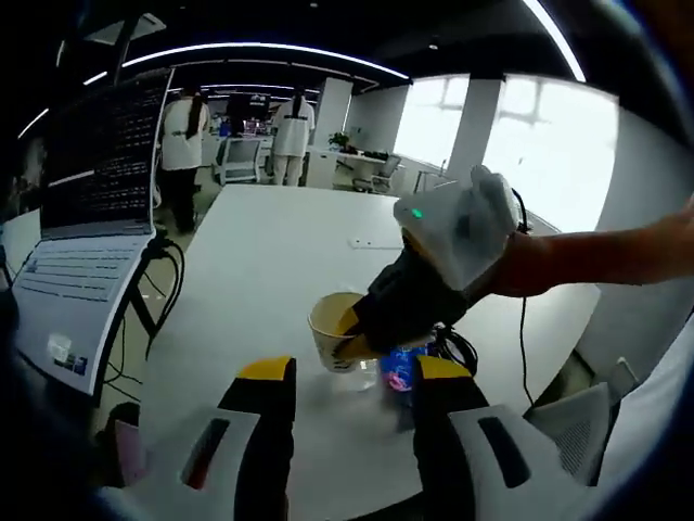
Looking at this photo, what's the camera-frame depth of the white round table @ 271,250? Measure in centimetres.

Roughly 53.9 cm.

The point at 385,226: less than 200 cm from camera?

Yep.

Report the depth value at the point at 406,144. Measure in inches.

Roughly 159.9 in.

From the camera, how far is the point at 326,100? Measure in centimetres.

Roughly 480.6 cm.

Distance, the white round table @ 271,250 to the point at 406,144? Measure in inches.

Roughly 171.1 in.

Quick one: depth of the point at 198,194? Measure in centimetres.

Roughly 274.0 cm.

